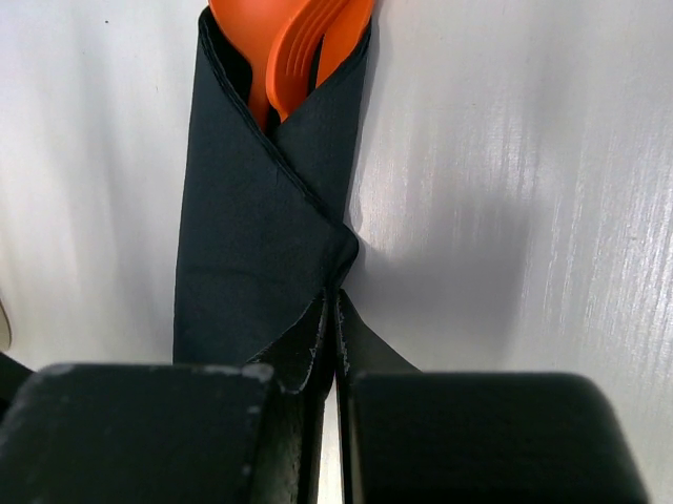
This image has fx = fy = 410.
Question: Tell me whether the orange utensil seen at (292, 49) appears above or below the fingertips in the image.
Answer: above

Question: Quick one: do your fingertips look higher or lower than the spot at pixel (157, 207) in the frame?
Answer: lower

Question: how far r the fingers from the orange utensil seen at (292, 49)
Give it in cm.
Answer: 8.4 centimeters

